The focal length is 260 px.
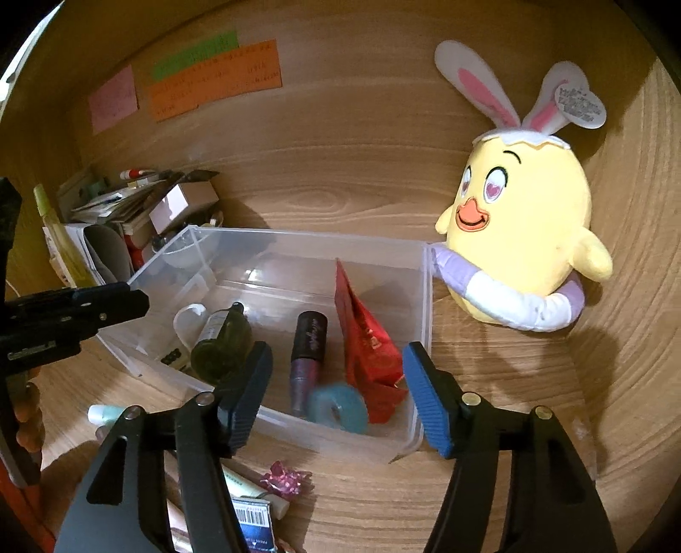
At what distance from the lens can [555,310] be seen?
5.35 inches

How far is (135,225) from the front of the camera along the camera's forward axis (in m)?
0.27

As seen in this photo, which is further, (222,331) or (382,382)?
(222,331)

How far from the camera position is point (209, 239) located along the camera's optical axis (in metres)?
0.26

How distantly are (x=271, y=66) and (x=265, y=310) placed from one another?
0.28 metres

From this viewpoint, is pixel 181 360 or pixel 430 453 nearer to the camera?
pixel 430 453

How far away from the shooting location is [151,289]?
21.8cm

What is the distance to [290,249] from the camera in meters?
0.24

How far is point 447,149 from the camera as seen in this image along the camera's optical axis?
249 millimetres

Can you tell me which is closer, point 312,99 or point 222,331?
point 222,331

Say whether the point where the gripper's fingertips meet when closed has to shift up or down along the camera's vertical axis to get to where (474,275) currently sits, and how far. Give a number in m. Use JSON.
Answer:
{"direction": "up", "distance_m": 0.041}

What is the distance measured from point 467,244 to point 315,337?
0.14 m

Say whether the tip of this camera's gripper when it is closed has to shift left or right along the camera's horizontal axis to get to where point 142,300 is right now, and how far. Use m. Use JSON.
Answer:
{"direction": "left", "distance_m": 0.132}

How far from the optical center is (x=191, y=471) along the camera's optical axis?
0.04 m

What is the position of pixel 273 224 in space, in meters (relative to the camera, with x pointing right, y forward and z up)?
(-0.087, 0.354, 0.081)

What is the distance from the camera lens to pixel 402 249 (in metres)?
0.21

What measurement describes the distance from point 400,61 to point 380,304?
0.26 metres

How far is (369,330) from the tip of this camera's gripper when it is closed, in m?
0.04

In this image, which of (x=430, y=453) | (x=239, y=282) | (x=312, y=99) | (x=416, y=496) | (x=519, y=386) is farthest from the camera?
(x=239, y=282)

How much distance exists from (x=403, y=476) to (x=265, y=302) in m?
0.21

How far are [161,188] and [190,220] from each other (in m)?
0.06

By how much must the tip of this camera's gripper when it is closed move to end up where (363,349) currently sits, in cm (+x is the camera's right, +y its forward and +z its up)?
(1.6, 3.0, -0.5)

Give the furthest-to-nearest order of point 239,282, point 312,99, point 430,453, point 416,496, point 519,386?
1. point 239,282
2. point 312,99
3. point 519,386
4. point 430,453
5. point 416,496

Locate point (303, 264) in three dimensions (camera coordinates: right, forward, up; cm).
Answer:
(-3.1, 25.2, 1.7)

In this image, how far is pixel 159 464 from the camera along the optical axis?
0.168 ft

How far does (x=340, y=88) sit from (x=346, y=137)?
5.9 centimetres

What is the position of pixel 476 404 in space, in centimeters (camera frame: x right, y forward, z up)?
(4.5, 6.8, -3.9)
